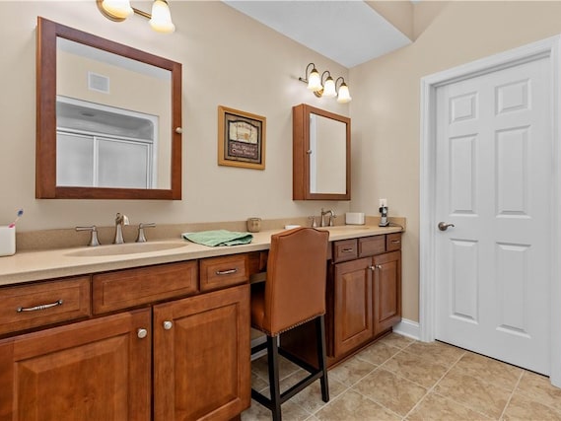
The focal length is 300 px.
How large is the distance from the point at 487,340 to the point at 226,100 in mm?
2562

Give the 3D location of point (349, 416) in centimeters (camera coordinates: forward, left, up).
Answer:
(157, -36, -108)

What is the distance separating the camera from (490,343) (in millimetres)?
2184

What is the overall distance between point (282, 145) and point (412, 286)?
1.61 metres

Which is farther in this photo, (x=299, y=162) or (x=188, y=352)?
(x=299, y=162)

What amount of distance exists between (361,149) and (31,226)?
2539 mm

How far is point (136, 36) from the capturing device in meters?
1.68

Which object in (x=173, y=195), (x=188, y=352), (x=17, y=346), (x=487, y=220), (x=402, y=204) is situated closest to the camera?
(x=17, y=346)

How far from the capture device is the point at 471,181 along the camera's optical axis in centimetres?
227

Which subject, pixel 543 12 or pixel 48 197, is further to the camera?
pixel 543 12

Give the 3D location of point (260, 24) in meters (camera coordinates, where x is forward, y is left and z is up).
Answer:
(2.27, 0.15, 1.41)

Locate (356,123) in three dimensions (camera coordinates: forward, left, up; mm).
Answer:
(2941, -747, 852)

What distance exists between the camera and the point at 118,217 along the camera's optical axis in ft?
5.16

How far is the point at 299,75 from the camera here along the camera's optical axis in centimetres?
256

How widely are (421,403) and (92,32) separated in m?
2.66

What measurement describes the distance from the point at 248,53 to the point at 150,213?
1.36 m

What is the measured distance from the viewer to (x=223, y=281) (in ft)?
4.61

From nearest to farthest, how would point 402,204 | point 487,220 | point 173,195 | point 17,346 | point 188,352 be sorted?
point 17,346 → point 188,352 → point 173,195 → point 487,220 → point 402,204

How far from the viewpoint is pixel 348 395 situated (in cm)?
175

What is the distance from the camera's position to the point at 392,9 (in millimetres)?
2331

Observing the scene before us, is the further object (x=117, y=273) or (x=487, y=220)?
(x=487, y=220)

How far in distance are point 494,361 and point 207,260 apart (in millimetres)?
2187

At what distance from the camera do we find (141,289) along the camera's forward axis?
3.83ft
